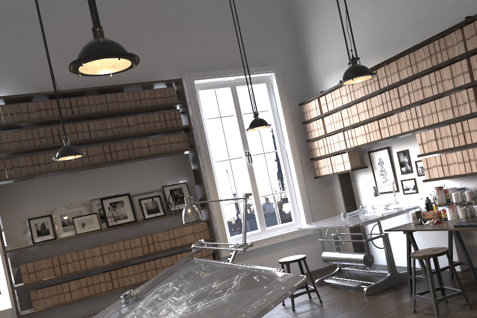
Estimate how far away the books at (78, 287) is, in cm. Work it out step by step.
Endpoints: (76, 279), (81, 297)
Actual span ≈ 23.4 cm
Span in pixels = √((81 - 76)² + (297 - 279)²) = 19 px
Focal length ≈ 500 px
Depth = focal length × actual span / span in pixels = 500 × 23.4 / 19 = 615.8 cm
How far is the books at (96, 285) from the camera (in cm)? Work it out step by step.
Endpoints: (94, 274), (98, 293)
Actual span ≈ 23.4 cm
Span in pixels = √((98 - 94)² + (293 - 274)²) = 19 px
Depth = focal length × actual span / span in pixels = 500 × 23.4 / 19 = 615.8 cm
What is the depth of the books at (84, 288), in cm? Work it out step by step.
Endpoints: (82, 278), (86, 296)
Actual span ≈ 23.3 cm
Span in pixels = √((86 - 82)² + (296 - 278)²) = 18 px
Depth = focal length × actual span / span in pixels = 500 × 23.3 / 18 = 647.2 cm
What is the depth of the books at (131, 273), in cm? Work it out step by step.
Endpoints: (129, 265), (134, 284)
Actual span ≈ 23.9 cm
Span in pixels = √((134 - 129)² + (284 - 265)²) = 20 px
Depth = focal length × actual span / span in pixels = 500 × 23.9 / 20 = 597.5 cm
